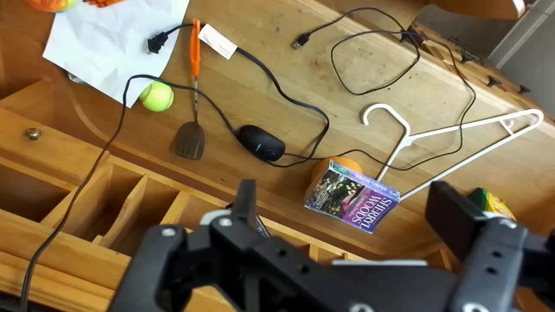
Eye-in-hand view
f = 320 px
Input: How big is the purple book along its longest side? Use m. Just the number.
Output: 0.175
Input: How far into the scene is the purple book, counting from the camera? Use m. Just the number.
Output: 0.661
